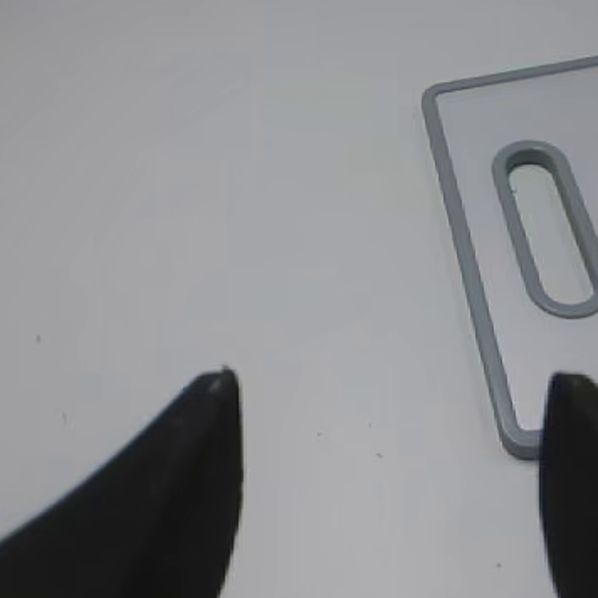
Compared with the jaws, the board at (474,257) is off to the right.
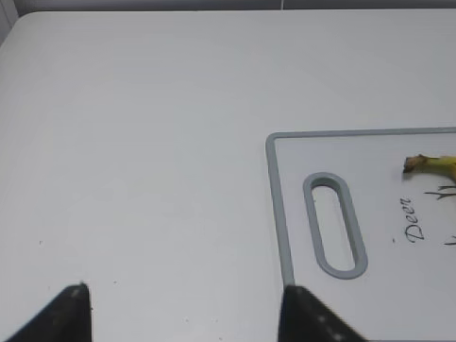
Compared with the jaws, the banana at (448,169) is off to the right.
